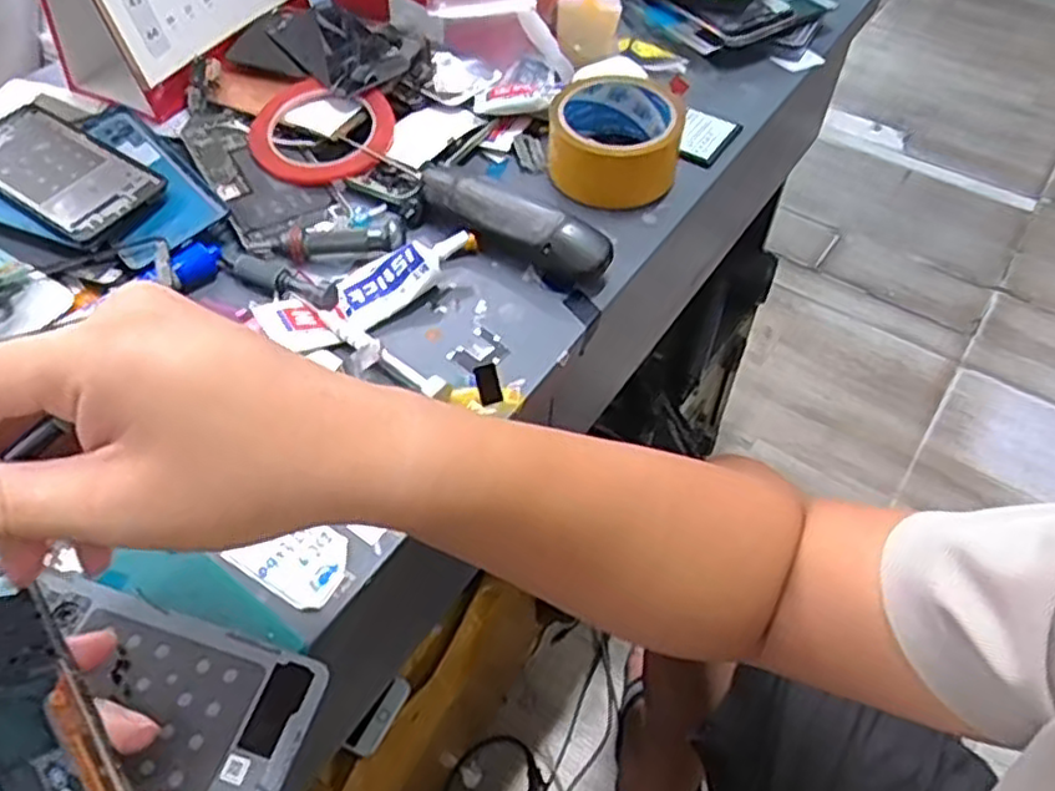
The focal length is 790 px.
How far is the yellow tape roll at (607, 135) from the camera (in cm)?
57.3
